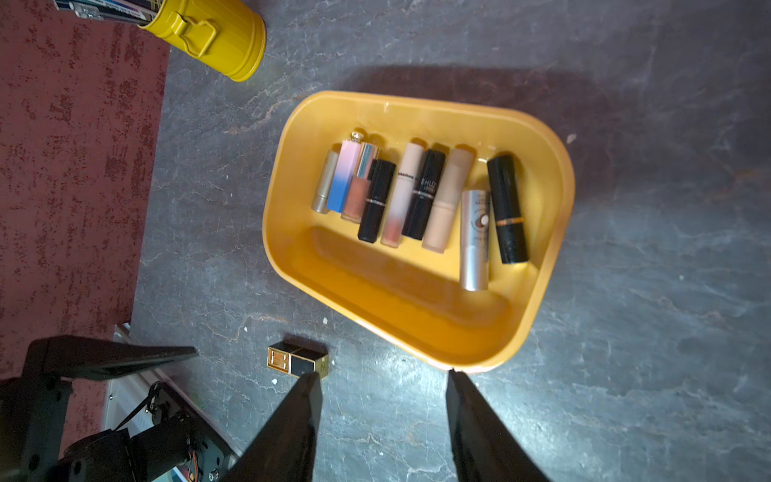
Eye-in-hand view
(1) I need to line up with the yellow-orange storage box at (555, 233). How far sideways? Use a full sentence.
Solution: The sideways correction needed to align the end effector with the yellow-orange storage box at (555, 233) is 10.0 cm right.
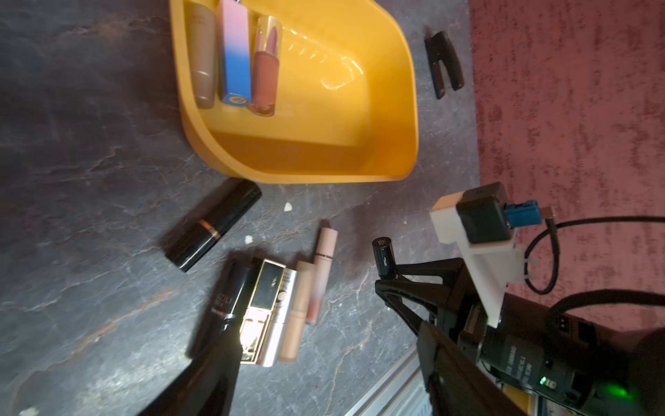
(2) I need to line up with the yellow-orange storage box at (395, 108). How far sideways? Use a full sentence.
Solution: The sideways correction needed to align the end effector with the yellow-orange storage box at (395, 108) is 8.2 cm right.
